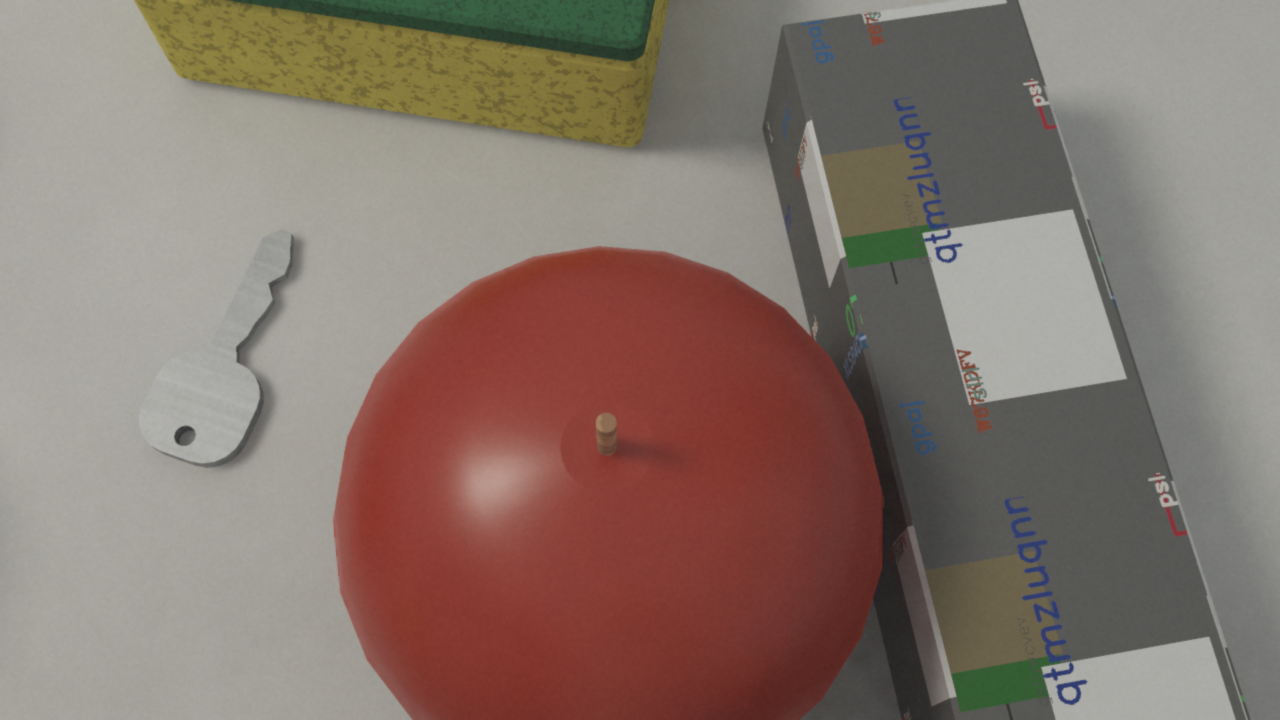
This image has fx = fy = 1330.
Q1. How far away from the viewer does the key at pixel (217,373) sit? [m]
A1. 0.251 m.

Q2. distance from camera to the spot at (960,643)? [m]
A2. 0.201 m.

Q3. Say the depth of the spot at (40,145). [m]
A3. 0.271 m.

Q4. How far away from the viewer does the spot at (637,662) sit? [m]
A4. 0.168 m.

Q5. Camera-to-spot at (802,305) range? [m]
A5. 0.261 m.

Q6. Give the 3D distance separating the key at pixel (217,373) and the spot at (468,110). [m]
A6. 0.071 m.

